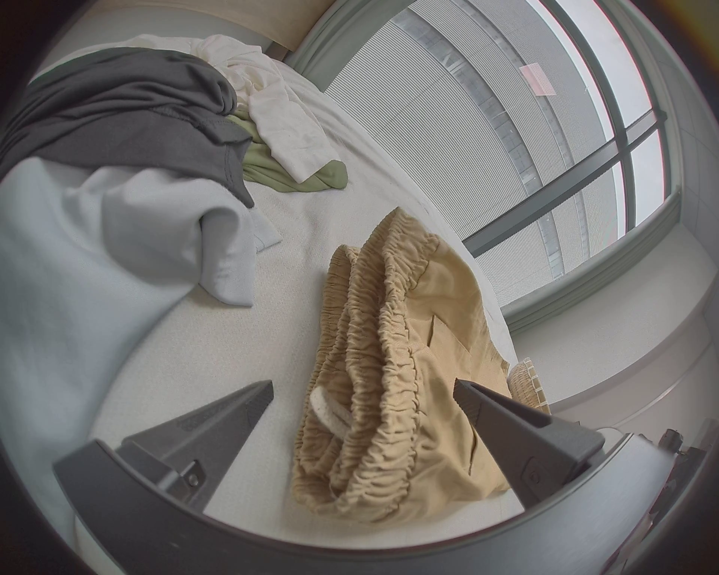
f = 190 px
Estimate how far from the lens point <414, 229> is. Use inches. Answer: 4.1 inches
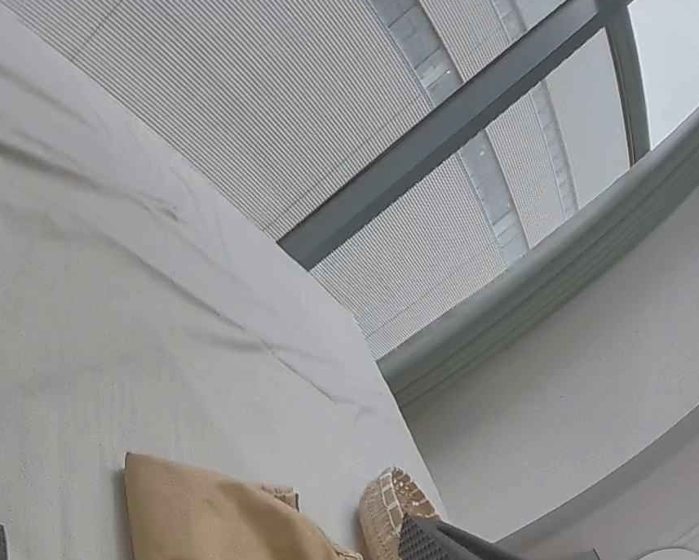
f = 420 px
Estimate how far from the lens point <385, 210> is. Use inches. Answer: 60.4 inches
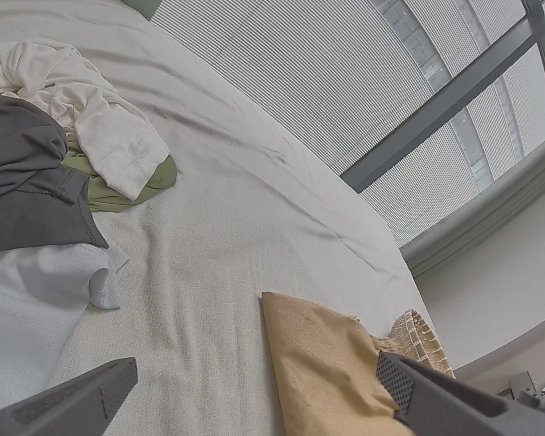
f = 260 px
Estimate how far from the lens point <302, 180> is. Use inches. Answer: 31.2 inches
